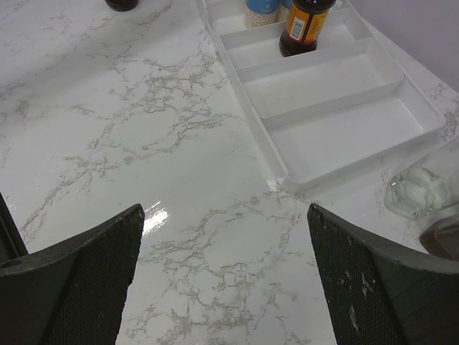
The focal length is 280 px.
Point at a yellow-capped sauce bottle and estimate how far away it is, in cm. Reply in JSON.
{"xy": [308, 14], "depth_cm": 41.2}
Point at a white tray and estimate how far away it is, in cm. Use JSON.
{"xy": [327, 109], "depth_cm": 44.7}
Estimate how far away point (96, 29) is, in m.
0.516
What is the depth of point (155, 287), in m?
0.347
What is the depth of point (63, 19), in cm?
52.4
